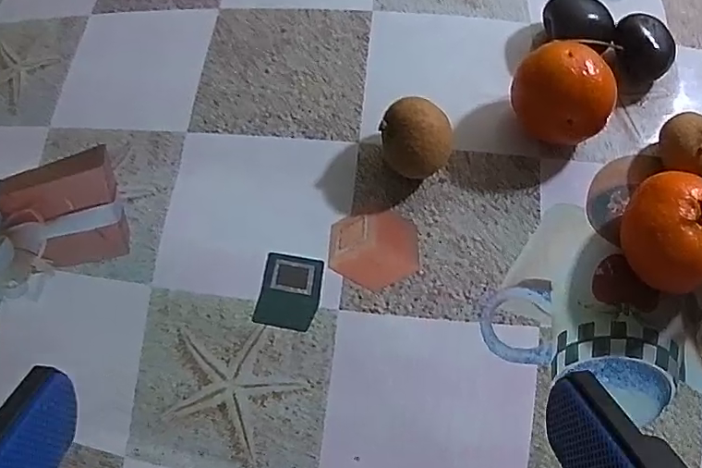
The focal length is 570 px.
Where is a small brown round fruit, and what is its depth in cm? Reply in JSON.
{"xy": [417, 127], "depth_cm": 17.8}
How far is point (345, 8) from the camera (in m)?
0.228
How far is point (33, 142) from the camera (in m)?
0.228
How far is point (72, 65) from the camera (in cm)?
24.0
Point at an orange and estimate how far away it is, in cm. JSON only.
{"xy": [673, 227], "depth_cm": 14.7}
